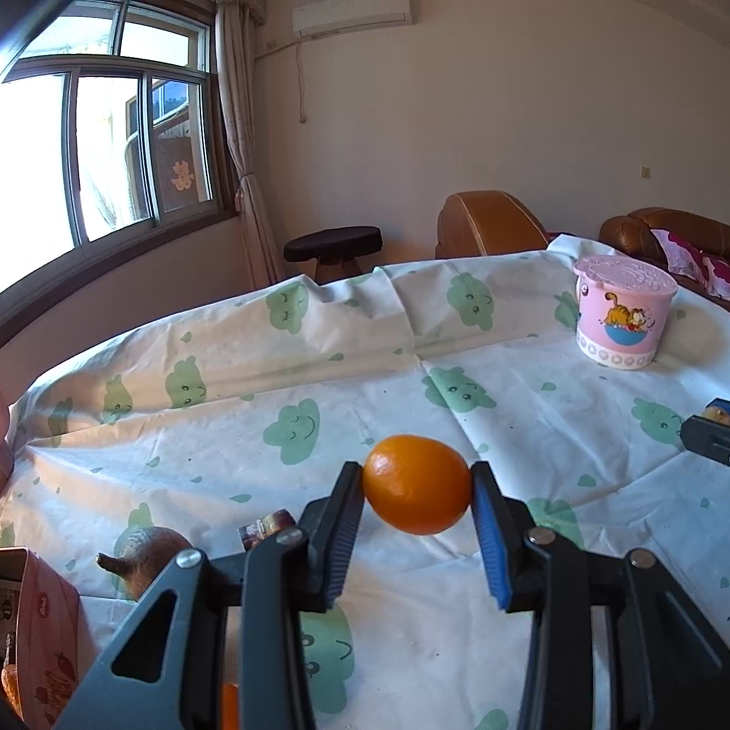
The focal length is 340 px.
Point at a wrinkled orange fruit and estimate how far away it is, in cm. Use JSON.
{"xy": [418, 482], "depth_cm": 10.3}
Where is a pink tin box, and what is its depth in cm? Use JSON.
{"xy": [626, 295], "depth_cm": 23.5}
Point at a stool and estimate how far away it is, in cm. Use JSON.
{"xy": [333, 247], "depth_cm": 177.1}
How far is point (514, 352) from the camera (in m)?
0.30
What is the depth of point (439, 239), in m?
1.94
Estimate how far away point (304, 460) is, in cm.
21.3
